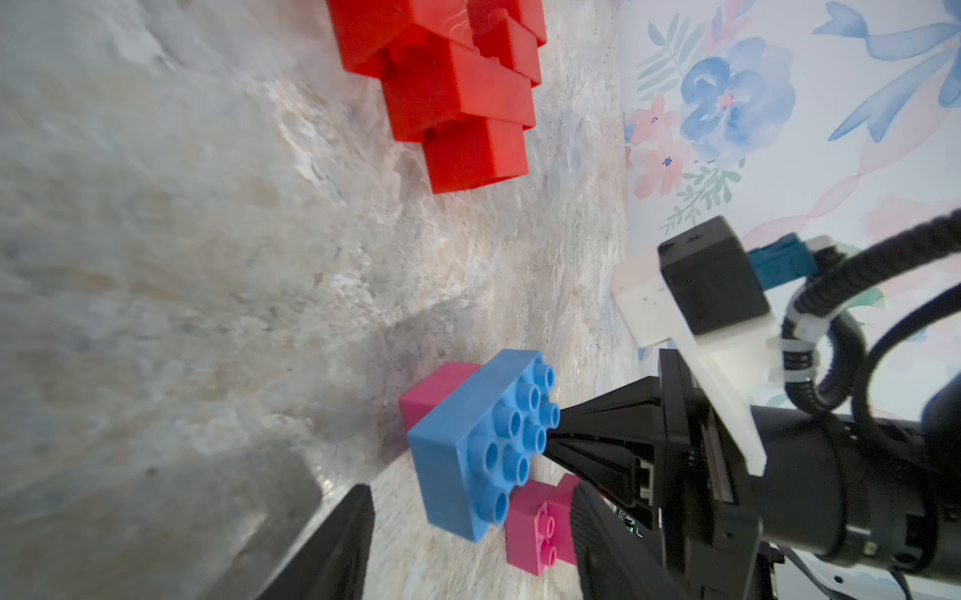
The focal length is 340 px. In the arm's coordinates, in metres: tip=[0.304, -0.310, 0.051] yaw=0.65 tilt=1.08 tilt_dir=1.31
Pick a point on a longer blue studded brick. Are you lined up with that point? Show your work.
Longer blue studded brick: pixel (475, 442)
Spot straight below the gripper: (473, 495)
Gap right in the picture ≈ -0.002 m
Gap up in the picture ≈ 0.014 m
Picture right, in the arm's axes = (cos(yaw), sin(yaw)) = (cos(0.65), sin(0.65)) = (0.796, 0.605)
Picture up, in the arm's axes = (-sin(yaw), cos(yaw)) = (-0.605, 0.796)
Move = gap right · picture right + gap up · picture up = -0.002 · (0.796, 0.605) + 0.014 · (-0.605, 0.796) = (-0.010, 0.010) m
Target = tip + move = (0.304, -0.310) + (-0.010, 0.010) = (0.294, -0.300) m
Length of the move = √((-0.010)² + 0.010²) = 0.014 m
Lined up (within 0.02 m)? 0.014 < 0.02, so yes
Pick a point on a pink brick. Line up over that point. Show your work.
Pink brick: pixel (448, 378)
Spot straight below the gripper: (473, 495)
Gap right in the picture ≈ 0.020 m (measured parallel to the ground, though from here the point appears left of the landing spot)
Gap up in the picture ≈ 0.028 m
Picture right, in the arm's axes = (cos(yaw), sin(yaw)) = (cos(0.65), sin(0.65)) = (0.796, 0.605)
Picture up, in the arm's axes = (-sin(yaw), cos(yaw)) = (-0.605, 0.796)
Move = gap right · picture right + gap up · picture up = 0.020 · (0.796, 0.605) + 0.028 · (-0.605, 0.796) = (-0.001, 0.034) m
Target = tip + move = (0.304, -0.310) + (-0.001, 0.034) = (0.303, -0.276) m
Length of the move = √((-0.001)² + 0.034²) = 0.034 m
Lined up before the move (within 0.02 m)? 0.034 ≥ 0.02, so no
